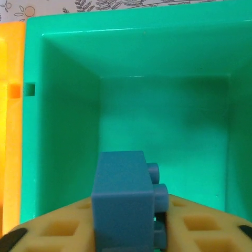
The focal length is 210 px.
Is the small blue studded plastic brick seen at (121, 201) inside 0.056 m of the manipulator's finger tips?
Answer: Yep
